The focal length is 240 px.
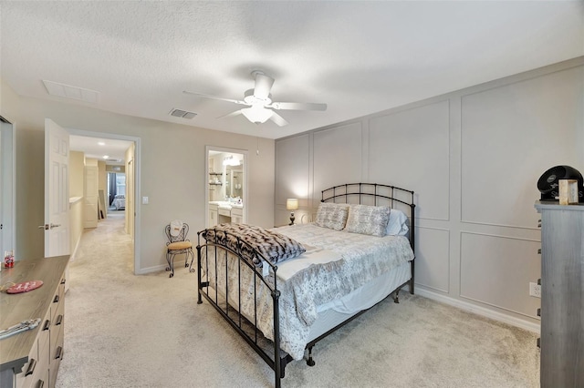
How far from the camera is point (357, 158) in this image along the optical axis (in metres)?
3.97

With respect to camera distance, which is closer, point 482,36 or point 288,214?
point 482,36

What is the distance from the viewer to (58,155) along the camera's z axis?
3.03 metres

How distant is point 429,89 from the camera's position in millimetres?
2766

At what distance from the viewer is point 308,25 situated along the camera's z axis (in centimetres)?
171

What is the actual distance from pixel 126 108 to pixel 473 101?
4493mm

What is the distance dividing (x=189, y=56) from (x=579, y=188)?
3196 millimetres

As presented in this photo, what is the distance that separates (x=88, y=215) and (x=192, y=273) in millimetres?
6348

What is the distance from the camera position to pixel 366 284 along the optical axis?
2412 mm

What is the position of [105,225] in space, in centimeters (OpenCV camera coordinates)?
(-652, 110, 849)

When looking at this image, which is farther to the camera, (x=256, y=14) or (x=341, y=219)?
(x=341, y=219)

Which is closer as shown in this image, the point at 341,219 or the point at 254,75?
the point at 254,75

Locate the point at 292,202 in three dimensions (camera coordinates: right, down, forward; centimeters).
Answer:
(1, 17, 465)

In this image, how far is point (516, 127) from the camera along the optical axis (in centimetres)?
252

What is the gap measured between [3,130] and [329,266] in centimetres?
381

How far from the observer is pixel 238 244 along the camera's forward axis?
215 centimetres

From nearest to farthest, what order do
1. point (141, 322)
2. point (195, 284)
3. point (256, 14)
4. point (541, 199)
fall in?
point (256, 14) < point (541, 199) < point (141, 322) < point (195, 284)

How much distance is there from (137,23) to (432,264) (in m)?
3.87

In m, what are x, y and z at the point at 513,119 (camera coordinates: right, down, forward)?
(2.31, -0.78, 2.53)

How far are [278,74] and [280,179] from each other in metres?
3.21

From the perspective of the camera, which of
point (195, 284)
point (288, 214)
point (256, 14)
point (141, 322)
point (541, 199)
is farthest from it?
point (288, 214)

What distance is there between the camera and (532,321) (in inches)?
95.1

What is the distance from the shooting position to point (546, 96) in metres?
2.35
